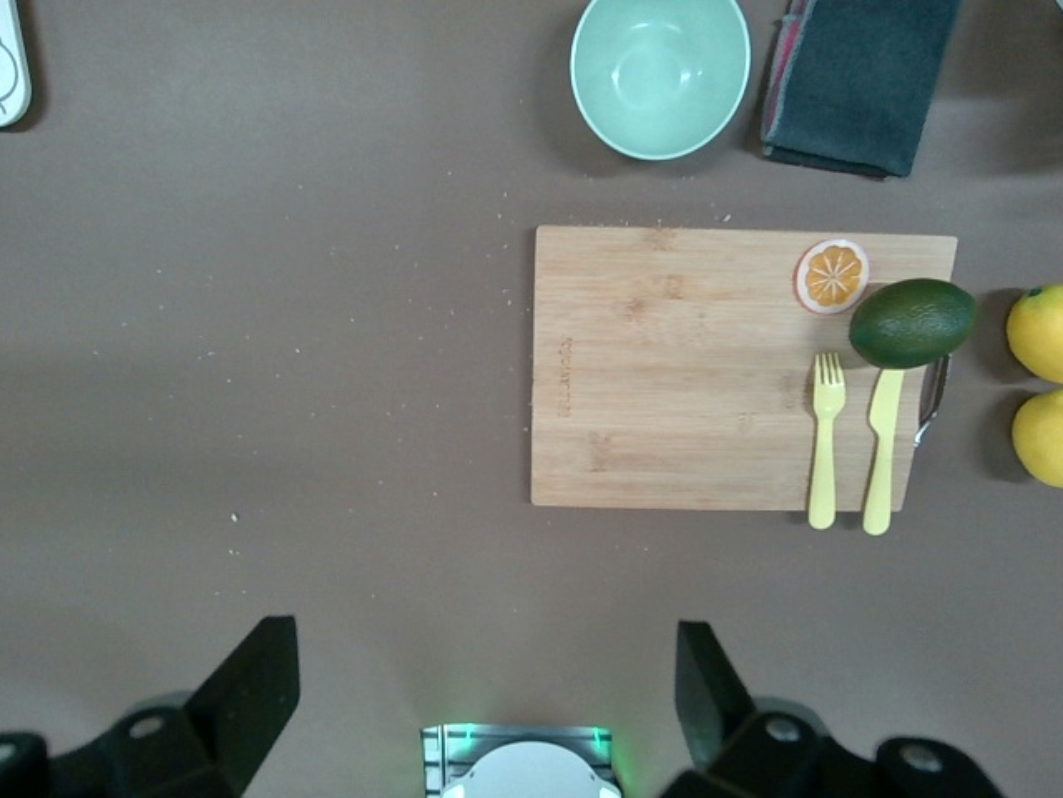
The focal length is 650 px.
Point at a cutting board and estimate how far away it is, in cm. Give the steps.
Pixel: (676, 341)
Opposite edges: (740, 510), (745, 232)
Size in pixels = sqrt((745 - 740)**2 + (510 - 232)**2) = 278 px
Physical size ~ 23.5 cm
Depth = focal length * physical size / size in pixels = 650 * 23.5 / 278 = 54.9 cm
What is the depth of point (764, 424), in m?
0.539
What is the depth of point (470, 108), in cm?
48.4
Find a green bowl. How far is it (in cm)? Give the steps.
Pixel: (658, 65)
Opposite edges: (572, 79), (746, 79)
Size in pixels = 746 - 572 = 174 px
Physical size ~ 11.8 cm
Depth = focal length * physical size / size in pixels = 650 * 11.8 / 174 = 44.1 cm
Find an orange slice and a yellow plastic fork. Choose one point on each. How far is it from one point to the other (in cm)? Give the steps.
Orange slice: pixel (832, 273), depth ~ 49.7 cm
Yellow plastic fork: pixel (827, 391), depth ~ 51.8 cm
Gap across the image ~ 9.2 cm
Depth gap = 51.8 - 49.7 = 2.1 cm
Straight-line distance = sqrt(gap across the image**2 + depth gap**2) = sqrt(9.2**2 + 2.1**2) = 9.4 cm
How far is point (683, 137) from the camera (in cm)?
45.2
